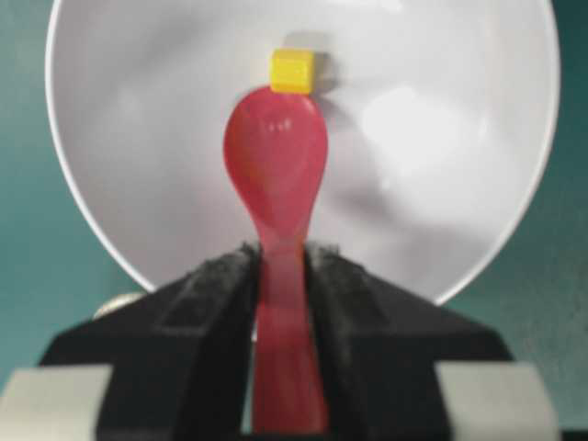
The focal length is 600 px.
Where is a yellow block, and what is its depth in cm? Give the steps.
Location: (291, 70)
Endpoints: (291, 93), (294, 49)
Apparent size = √((294 - 291)² + (93 - 49)²) = 44 px
Real size ≈ 1.5 cm
Depth = focal length × real size / apparent size = 600 × 1.5 / 44 = 20.5 cm
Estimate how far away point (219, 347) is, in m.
0.09
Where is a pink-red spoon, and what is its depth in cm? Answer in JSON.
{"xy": [276, 165], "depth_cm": 17.8}
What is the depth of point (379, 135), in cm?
21.0
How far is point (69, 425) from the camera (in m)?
0.06
